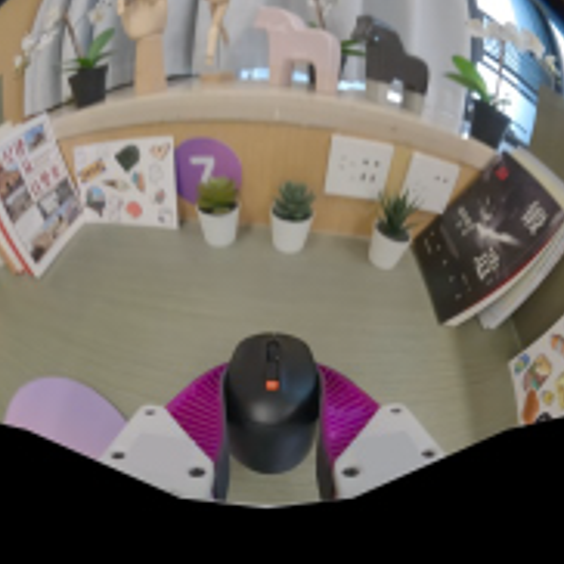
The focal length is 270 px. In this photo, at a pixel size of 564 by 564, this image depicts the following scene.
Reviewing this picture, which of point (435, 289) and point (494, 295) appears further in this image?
point (435, 289)

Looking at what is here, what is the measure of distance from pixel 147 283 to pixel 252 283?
0.145 meters

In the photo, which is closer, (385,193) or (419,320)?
(419,320)

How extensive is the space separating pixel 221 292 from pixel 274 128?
22.8 centimetres

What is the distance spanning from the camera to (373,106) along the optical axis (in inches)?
11.76

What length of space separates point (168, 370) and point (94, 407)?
99mm

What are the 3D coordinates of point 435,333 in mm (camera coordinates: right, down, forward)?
(206, 72, 318)

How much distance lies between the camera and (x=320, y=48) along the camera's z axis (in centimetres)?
27.5

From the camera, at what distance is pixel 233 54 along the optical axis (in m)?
0.497

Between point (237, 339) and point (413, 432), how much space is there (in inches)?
9.33

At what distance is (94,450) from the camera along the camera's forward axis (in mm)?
175

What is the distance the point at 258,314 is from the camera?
1.057ft

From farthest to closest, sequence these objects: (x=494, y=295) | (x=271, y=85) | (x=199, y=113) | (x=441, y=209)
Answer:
(x=441, y=209) > (x=271, y=85) > (x=199, y=113) > (x=494, y=295)

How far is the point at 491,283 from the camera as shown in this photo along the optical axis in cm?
26.8

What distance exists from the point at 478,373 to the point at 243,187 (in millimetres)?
435

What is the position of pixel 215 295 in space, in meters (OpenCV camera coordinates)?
(-0.083, 0.018, 0.335)

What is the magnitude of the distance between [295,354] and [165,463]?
0.086 metres

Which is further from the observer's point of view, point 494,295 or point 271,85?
point 271,85

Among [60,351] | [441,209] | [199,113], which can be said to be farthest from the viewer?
[441,209]

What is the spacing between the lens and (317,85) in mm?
322

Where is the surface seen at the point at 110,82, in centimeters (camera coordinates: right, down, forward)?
(-50.0, -57.9, 50.0)

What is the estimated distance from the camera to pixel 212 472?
0.066m

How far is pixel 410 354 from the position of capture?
296 millimetres
